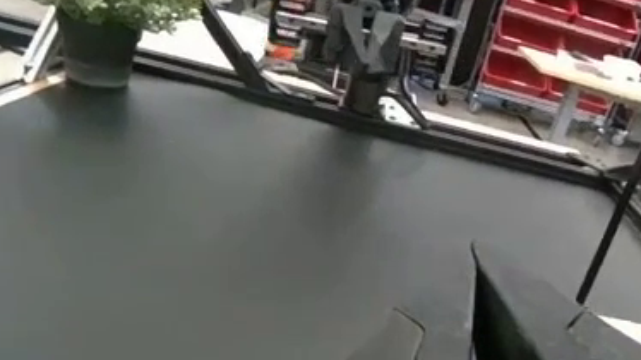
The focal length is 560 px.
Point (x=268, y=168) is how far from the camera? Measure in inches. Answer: 22.7 inches
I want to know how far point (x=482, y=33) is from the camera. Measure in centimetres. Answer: 424.5 centimetres
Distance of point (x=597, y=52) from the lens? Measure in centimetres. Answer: 405.4 centimetres
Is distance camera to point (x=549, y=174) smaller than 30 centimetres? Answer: No
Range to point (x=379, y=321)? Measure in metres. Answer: 0.379 metres
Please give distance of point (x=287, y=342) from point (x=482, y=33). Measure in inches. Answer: 169.3 inches
